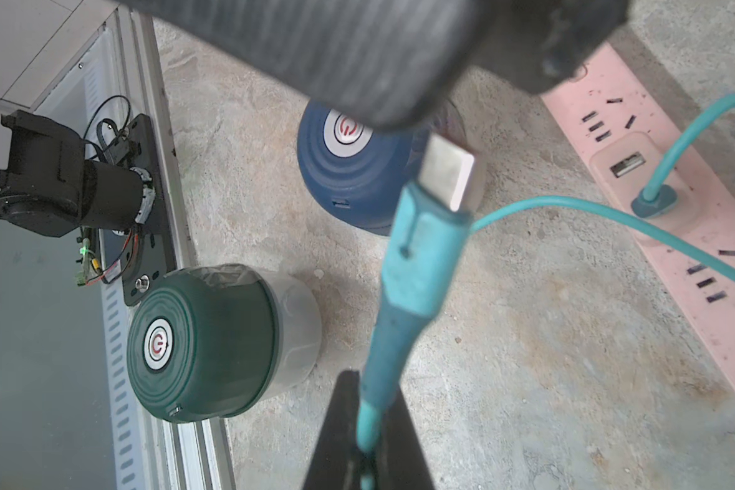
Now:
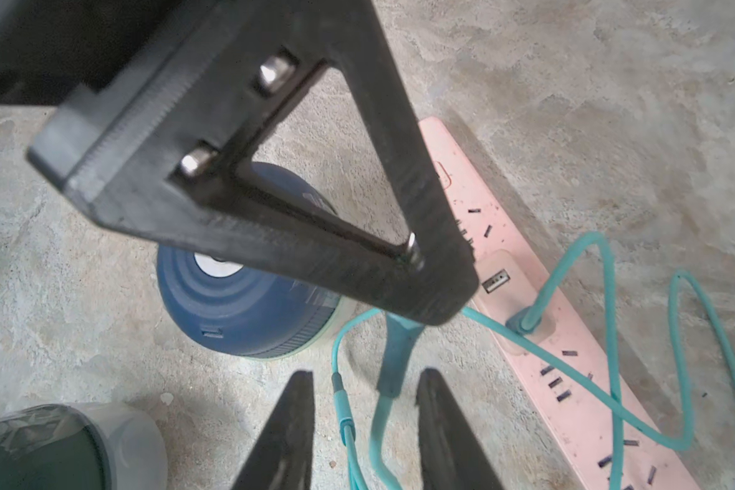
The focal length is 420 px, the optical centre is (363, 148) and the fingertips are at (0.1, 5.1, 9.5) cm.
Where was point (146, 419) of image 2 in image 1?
[304, 288]
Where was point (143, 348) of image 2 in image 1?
[299, 233]
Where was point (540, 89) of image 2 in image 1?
out of view
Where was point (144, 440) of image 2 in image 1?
[303, 301]
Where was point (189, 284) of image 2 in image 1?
[323, 165]
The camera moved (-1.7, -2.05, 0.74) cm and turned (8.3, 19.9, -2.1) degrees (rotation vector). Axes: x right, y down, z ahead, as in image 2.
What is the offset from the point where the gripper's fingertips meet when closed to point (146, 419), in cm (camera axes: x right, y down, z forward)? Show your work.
Same point in image 1: (304, 288)
Lens distortion: small, but non-square pixels can throw off triangulation
Depth by eye: about 26.7 cm
Right of the camera: about -13.8 cm
Down from the camera: about 16.0 cm
From the fingertips = (right, down, depth) - fingertips = (-13.8, 16.0, 26.7) - (0.1, 5.1, 9.5) = (-13.9, 10.9, 17.2) cm
If I closed now, would that point be between the fingertips? no
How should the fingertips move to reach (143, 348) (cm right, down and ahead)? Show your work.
Same point in image 1: (299, 233)
Lens distortion: small, but non-square pixels can throw off triangulation
Depth by eye: about 29.5 cm
Right of the camera: about -15.4 cm
Down from the camera: about 13.0 cm
From the fingertips = (right, down, depth) - fingertips = (-15.4, 13.0, 29.5) - (0.1, 5.1, 9.5) = (-15.5, 7.9, 20.0) cm
If I closed now, would that point be between the fingertips? no
